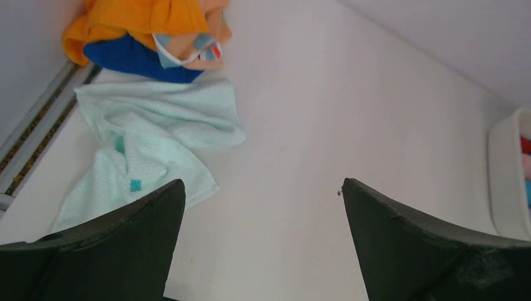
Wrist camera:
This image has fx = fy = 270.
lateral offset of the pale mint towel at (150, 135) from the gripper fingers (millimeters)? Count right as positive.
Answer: -153
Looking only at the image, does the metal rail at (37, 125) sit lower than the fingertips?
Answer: no
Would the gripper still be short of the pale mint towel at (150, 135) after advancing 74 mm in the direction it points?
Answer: yes
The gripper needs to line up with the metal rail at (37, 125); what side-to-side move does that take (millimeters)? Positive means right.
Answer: -329
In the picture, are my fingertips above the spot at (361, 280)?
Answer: yes
